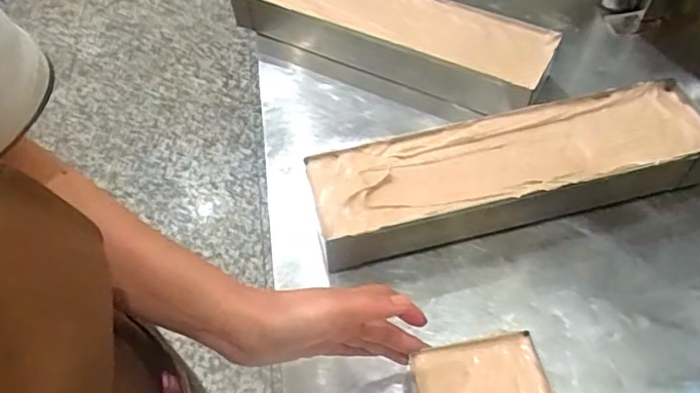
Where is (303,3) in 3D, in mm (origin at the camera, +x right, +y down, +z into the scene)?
(-60, -243, 732)

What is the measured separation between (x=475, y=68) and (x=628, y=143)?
173 mm

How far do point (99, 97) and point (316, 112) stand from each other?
1.44m

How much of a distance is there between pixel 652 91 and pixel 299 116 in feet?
1.27

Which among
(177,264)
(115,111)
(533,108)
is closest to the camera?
(177,264)

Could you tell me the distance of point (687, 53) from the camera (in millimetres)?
893

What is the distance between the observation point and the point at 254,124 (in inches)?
70.17

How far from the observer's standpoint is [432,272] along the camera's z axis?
0.58 m

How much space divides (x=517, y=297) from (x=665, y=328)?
132 mm

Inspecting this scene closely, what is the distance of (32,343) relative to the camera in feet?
0.77

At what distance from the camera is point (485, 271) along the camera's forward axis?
0.58m

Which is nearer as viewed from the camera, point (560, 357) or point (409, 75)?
point (560, 357)

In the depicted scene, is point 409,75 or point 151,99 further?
point 151,99

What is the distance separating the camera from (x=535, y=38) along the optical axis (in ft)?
2.22

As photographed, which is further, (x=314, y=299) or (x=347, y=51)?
(x=347, y=51)

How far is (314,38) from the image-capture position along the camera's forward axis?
741mm

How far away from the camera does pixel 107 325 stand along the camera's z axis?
0.27 m

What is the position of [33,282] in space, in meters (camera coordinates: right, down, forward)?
(-0.136, 0.037, 0.248)

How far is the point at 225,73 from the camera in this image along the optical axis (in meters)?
1.95

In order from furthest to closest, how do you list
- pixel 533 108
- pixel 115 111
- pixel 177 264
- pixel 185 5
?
pixel 185 5
pixel 115 111
pixel 533 108
pixel 177 264

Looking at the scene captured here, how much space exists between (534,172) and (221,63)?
1.60 meters

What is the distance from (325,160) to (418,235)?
118 mm

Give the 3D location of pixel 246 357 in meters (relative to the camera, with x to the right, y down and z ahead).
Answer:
(-0.070, 0.108, 0.395)
